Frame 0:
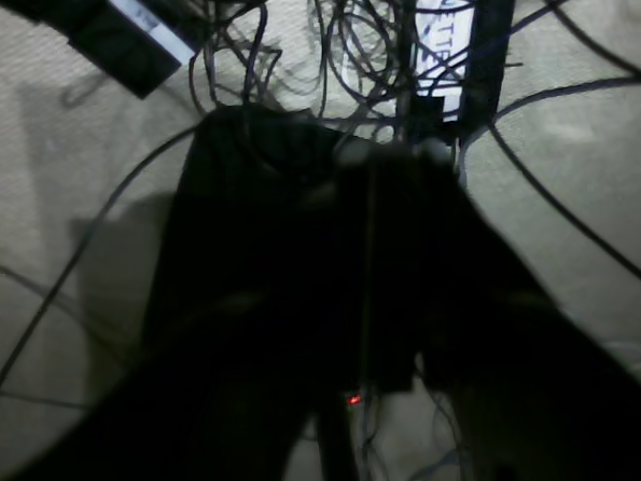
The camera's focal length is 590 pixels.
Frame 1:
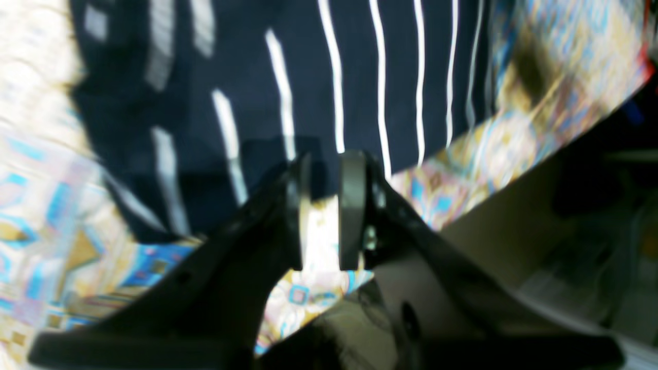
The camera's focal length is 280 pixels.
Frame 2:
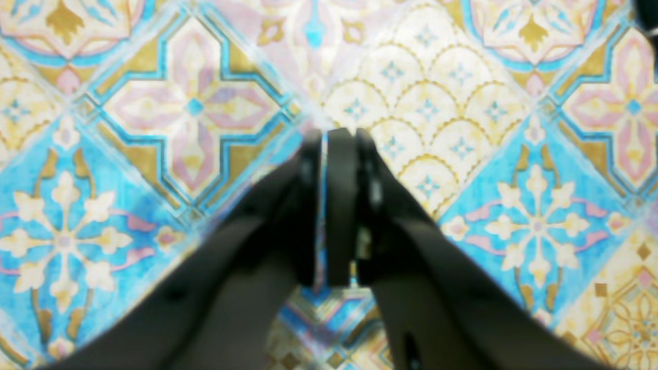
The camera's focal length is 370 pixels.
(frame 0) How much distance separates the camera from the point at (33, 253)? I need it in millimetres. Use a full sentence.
The camera sees the point at (33, 253) at a depth of 761 mm.
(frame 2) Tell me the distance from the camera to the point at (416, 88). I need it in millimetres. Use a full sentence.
The camera sees the point at (416, 88) at a depth of 200 mm.
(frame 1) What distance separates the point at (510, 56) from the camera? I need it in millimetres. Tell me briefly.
The depth of the point at (510, 56) is 253 mm.
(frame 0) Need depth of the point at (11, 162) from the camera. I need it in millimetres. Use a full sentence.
The estimated depth of the point at (11, 162) from the camera is 691 mm.
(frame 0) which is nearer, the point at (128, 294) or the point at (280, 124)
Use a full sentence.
Checking the point at (128, 294) against the point at (280, 124), the one with less depth is the point at (280, 124).
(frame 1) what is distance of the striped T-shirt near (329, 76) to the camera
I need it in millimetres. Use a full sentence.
The striped T-shirt near (329, 76) appears at a camera distance of 186 mm.
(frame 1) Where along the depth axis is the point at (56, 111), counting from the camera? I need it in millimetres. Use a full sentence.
The picture puts the point at (56, 111) at a depth of 129 mm.
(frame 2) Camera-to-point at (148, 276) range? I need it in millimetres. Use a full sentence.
From where the picture was taken, the point at (148, 276) is about 187 mm away.
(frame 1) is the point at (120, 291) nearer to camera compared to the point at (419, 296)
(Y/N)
N
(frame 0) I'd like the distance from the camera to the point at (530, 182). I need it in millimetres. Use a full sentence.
The distance between the lens and the point at (530, 182) is 795 mm.
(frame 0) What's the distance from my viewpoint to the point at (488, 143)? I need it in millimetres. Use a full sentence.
The camera is separated from the point at (488, 143) by 762 mm.
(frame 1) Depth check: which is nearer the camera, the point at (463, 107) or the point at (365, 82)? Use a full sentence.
Looking at the point at (463, 107) and the point at (365, 82), what sits nearer the lens is the point at (365, 82).
